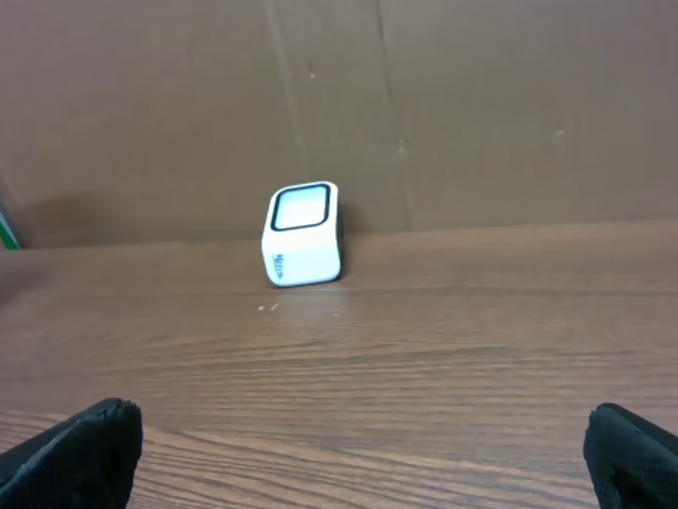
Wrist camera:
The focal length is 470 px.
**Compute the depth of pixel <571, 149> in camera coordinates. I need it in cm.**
Roughly 52.9 cm from the viewpoint.

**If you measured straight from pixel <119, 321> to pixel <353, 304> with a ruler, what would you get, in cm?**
My estimate is 29.0 cm.

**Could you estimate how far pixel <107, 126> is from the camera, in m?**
I'd say 0.762 m.

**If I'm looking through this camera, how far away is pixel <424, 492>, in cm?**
Somewhere near 28.3 cm.

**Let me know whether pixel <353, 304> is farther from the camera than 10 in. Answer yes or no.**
Yes

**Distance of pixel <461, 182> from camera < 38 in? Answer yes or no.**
Yes

